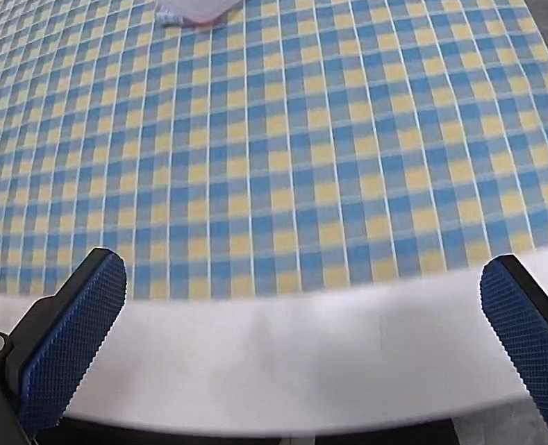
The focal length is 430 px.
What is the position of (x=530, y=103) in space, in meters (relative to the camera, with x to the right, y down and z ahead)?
(0.177, -0.075, 0.249)

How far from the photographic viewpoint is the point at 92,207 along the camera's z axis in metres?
0.31

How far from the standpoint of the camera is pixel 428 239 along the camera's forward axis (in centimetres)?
24.9

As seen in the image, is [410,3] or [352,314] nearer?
[352,314]

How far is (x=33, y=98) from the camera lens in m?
0.36

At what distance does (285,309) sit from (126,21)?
297 millimetres

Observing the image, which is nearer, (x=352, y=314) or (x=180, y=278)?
(x=352, y=314)

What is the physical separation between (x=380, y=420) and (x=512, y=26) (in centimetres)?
29.2

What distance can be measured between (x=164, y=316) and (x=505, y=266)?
0.23 m

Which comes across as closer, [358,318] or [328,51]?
[358,318]

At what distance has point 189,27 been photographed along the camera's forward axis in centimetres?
33.4

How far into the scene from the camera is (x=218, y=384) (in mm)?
260

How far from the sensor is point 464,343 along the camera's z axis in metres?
0.23

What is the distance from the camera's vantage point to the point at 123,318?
28.5 cm

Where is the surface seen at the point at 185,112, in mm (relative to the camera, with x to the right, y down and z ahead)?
(-68, -82, 312)

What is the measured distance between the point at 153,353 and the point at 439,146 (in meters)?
0.23

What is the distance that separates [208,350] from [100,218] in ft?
0.42

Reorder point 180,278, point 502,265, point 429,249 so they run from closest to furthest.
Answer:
point 502,265 → point 429,249 → point 180,278

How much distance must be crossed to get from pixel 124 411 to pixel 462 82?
12.92 inches

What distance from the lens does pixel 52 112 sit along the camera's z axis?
1.148ft

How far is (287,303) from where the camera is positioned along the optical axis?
10.31 inches

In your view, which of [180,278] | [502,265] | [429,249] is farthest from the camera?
[180,278]

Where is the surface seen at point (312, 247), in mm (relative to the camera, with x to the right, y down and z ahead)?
(24, 16, 266)
